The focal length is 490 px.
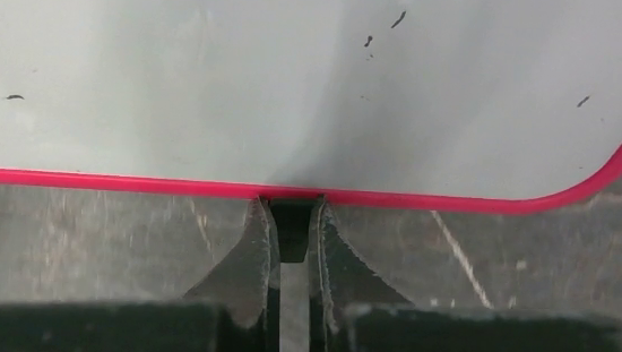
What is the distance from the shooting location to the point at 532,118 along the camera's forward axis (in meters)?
0.133

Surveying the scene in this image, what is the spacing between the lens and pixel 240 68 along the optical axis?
0.395ft

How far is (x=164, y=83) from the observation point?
4.82 inches

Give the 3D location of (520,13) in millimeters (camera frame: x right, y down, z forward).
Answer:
(48, -38, 112)

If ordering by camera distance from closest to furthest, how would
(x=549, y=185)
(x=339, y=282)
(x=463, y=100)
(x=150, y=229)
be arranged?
(x=339, y=282)
(x=463, y=100)
(x=549, y=185)
(x=150, y=229)

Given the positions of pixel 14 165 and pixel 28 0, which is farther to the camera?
pixel 14 165

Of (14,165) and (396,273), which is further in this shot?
(396,273)

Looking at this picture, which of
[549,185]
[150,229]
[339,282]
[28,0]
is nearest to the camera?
[339,282]

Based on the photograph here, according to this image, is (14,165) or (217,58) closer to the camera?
(217,58)

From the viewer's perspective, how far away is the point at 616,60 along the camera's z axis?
0.398ft

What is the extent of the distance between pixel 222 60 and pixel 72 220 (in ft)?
0.297

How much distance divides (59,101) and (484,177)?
121mm

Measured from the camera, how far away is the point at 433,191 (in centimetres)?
15.1

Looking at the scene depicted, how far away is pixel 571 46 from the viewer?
0.389 ft

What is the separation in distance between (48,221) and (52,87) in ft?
0.213

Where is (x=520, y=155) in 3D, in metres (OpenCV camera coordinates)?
(0.060, -0.006, 0.142)

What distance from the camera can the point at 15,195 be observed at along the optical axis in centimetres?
16.7

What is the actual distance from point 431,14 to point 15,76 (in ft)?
0.339

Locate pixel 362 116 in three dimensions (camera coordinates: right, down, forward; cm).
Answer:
(1.4, -1.6, 13.1)

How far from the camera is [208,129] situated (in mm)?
133

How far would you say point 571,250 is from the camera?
182mm

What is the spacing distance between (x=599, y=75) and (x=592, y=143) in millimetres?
23

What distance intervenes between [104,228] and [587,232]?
174mm
